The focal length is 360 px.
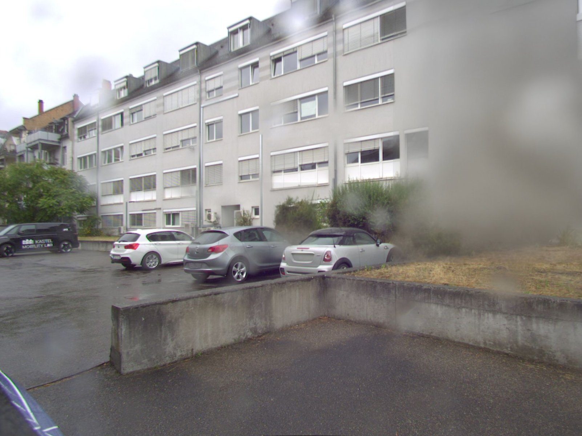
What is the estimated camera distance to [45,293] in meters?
9.22

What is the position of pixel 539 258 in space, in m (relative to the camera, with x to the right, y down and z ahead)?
(5.55, 0.87, 7.85)

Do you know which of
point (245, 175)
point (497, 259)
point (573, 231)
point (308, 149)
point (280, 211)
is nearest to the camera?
point (497, 259)

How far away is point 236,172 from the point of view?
24.4 m

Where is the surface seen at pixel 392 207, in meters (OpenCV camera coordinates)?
(3.64, -0.36, 12.83)

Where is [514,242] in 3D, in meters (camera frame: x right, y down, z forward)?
(7.20, 0.78, 11.34)

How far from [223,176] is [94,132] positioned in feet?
67.4

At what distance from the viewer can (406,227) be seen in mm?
12825

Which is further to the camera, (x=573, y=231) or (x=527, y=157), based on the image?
(x=527, y=157)

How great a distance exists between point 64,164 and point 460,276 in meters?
45.8

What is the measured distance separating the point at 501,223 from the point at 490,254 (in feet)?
22.2

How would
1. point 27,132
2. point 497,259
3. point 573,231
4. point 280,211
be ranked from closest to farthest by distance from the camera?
1. point 497,259
2. point 573,231
3. point 280,211
4. point 27,132

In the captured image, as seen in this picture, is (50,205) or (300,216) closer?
(300,216)

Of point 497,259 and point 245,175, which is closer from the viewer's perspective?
point 497,259

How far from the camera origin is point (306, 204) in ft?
68.2

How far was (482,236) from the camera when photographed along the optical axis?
1000 cm

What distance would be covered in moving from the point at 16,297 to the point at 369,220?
10297 millimetres

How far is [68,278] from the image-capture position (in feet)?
37.4

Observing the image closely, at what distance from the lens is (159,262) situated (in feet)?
43.9

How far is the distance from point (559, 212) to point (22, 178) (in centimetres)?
3814

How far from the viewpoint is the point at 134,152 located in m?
32.6

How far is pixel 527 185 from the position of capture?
1401cm

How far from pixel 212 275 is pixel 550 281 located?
278 inches
